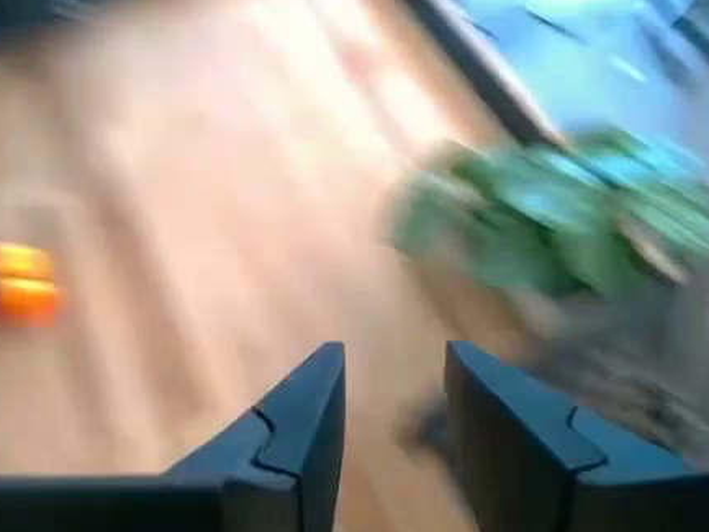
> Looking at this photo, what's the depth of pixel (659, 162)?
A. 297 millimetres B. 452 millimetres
A. 297 millimetres
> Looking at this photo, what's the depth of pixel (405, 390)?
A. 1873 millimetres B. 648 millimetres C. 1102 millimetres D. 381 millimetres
D. 381 millimetres
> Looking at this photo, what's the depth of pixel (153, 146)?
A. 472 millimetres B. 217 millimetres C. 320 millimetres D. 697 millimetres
A. 472 millimetres
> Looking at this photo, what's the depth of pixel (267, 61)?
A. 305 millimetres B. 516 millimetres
B. 516 millimetres
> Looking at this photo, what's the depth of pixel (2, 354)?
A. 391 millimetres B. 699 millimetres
A. 391 millimetres
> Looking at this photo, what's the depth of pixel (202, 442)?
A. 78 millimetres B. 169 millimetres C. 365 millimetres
C. 365 millimetres
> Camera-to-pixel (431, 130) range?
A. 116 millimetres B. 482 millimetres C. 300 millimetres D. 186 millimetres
B. 482 millimetres
